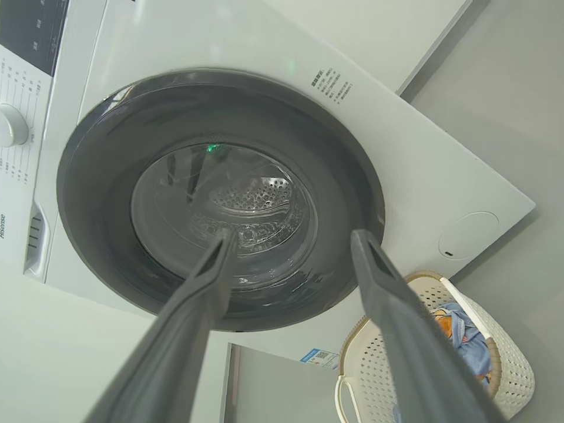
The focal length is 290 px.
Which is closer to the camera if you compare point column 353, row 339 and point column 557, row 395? The closer one is point column 557, row 395.
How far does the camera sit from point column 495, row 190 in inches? 17.7 inches.
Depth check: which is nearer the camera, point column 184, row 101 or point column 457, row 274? Point column 184, row 101 is closest.
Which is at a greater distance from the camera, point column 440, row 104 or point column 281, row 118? Probably point column 440, row 104.
